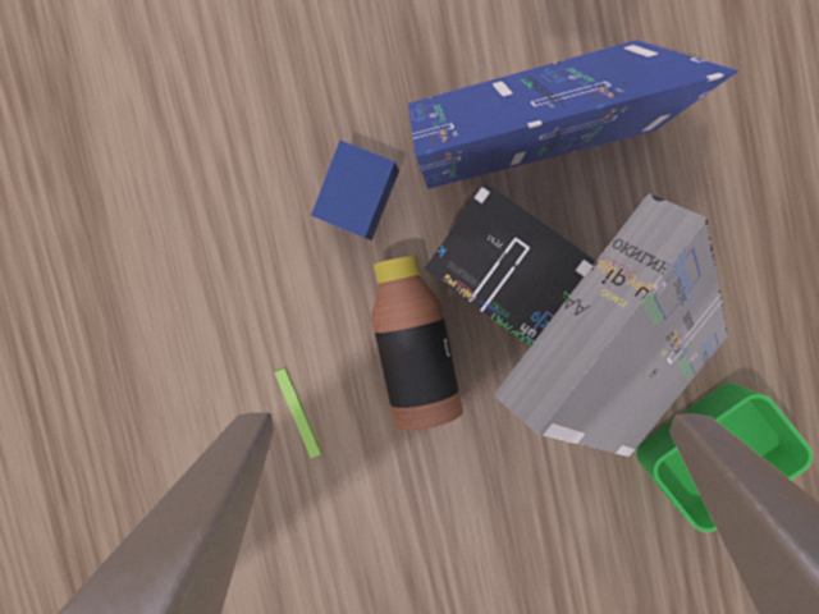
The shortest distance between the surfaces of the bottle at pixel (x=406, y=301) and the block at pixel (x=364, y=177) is 0.7 inches.
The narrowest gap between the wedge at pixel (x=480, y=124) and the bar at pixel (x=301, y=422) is 6.6 inches.
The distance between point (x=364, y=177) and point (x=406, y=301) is 3.5 inches.
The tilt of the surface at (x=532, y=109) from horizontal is 59°.
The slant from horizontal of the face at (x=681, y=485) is 0°.
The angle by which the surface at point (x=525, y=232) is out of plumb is 90°.
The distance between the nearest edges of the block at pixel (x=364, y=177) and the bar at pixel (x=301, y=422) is 4.4 inches.
